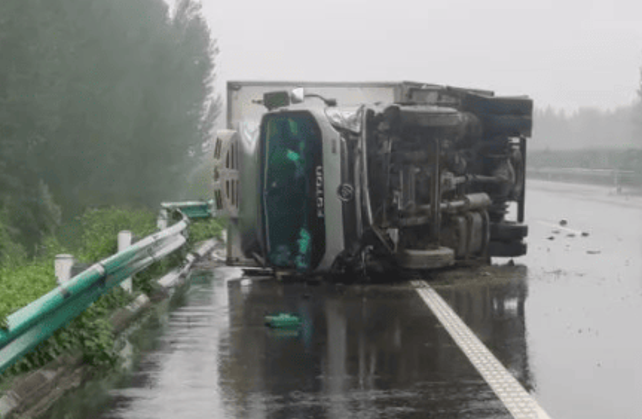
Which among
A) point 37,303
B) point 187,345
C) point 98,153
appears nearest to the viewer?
point 37,303

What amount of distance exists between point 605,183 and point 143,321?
54160 mm

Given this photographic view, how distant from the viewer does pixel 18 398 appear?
24.3ft

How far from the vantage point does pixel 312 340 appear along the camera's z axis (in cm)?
1057

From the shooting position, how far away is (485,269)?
16.9m

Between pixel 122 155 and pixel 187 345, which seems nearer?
pixel 187 345

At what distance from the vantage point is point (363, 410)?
24.4ft

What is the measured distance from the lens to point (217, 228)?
945 inches

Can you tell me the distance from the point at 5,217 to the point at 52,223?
4.25 metres

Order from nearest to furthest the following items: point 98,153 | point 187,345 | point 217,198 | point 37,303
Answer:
point 37,303
point 187,345
point 217,198
point 98,153

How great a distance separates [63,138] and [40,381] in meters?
49.3

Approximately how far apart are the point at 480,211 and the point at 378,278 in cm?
241

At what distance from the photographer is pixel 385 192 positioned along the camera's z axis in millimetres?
14659

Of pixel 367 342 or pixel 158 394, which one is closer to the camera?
pixel 158 394

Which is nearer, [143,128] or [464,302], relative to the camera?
[464,302]

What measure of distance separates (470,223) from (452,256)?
57.5 inches

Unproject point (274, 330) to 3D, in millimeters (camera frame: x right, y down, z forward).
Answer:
(-447, 1160, 11214)

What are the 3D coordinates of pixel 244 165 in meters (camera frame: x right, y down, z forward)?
(-0.99, -0.57, 15.08)

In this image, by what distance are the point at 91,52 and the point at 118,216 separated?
35.9 metres

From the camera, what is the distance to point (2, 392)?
7202 millimetres

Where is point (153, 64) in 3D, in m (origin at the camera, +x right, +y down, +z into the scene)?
(-10.24, -8.88, 71.58)

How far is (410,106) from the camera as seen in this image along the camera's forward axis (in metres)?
15.5

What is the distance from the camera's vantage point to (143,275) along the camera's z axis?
14.0m
